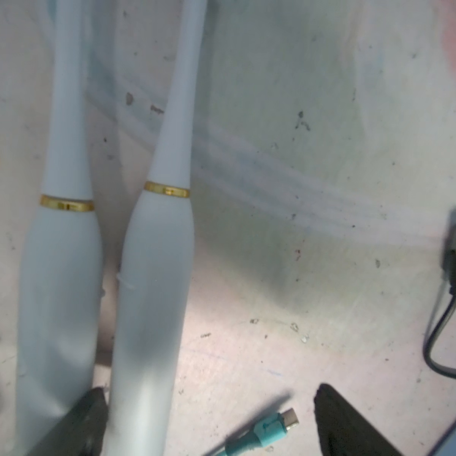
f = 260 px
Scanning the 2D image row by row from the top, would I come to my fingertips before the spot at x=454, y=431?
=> Yes
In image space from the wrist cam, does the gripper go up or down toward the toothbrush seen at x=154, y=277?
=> Up
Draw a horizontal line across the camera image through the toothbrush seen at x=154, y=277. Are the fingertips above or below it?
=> Below
